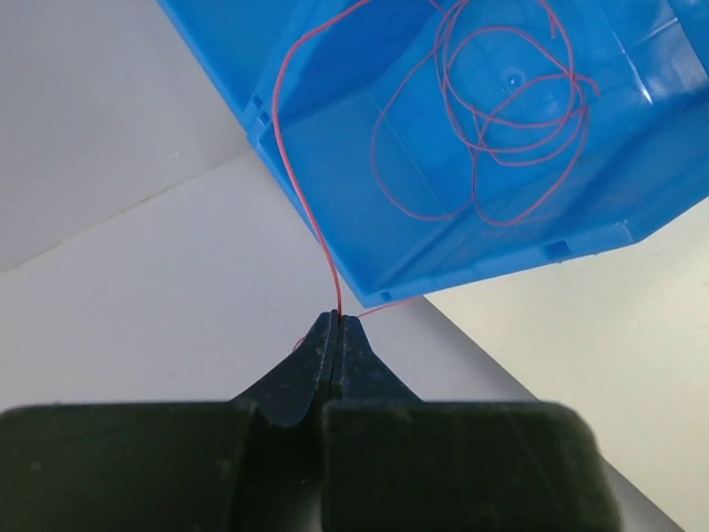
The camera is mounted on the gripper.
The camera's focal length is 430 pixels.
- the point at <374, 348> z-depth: 0.443 metres
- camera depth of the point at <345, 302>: 0.465 metres
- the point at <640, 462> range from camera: 0.364 metres
